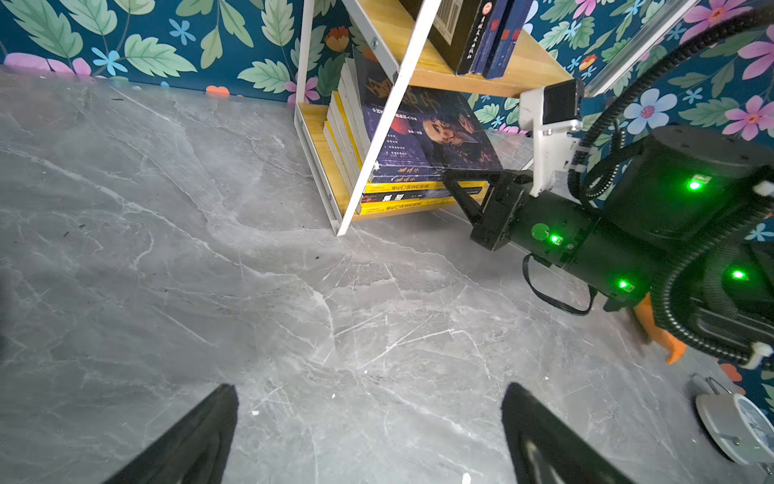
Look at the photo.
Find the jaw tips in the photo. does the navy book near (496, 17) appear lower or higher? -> In the photo, the navy book near (496, 17) appears higher than the jaw tips.
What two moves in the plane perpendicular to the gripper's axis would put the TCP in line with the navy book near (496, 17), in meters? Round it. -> Move the gripper 0.09 m right and 0.14 m up.
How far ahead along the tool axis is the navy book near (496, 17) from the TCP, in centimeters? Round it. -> Around 17 cm forward.
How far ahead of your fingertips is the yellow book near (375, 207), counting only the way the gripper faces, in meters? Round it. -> 0.26 m.
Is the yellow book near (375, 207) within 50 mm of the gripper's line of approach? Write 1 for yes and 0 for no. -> 1
